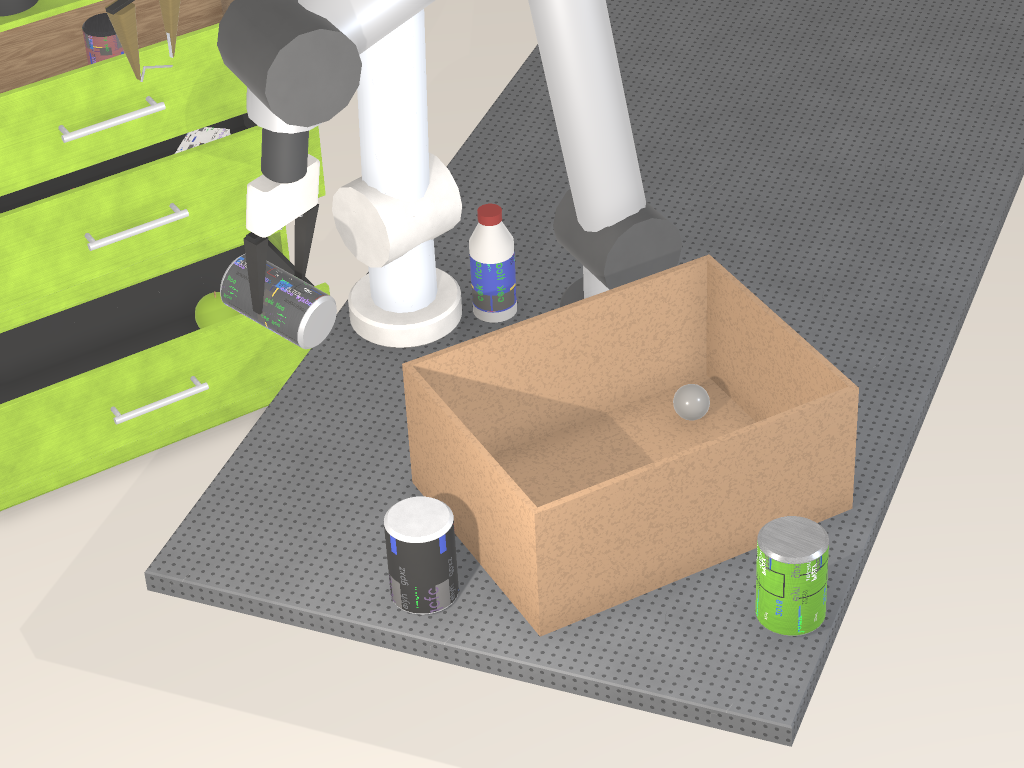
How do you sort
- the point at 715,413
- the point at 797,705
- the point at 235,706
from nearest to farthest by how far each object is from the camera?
the point at 797,705
the point at 715,413
the point at 235,706

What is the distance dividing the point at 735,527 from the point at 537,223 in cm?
70.4

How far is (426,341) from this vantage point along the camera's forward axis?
9.866 feet

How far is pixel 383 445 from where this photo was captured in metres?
2.86

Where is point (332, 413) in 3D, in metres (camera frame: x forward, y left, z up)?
(2.913, 0.214, -0.035)

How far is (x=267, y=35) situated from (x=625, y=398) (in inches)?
26.49

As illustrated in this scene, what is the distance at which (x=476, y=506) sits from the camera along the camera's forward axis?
8.651 ft

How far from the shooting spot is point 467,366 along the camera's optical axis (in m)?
2.74

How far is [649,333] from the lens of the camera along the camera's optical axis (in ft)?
9.36

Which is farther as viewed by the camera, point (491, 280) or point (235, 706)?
point (235, 706)

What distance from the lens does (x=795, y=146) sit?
131.56 inches

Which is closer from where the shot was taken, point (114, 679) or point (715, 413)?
point (715, 413)

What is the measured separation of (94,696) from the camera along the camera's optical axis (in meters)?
3.55

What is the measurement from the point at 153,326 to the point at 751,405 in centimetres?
140.8

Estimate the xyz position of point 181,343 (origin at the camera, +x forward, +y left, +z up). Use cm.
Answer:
(368.8, 49.8, 6.1)

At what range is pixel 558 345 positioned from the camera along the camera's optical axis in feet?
9.16

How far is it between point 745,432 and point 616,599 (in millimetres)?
228

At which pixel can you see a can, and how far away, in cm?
[791, 575], 251.9 cm
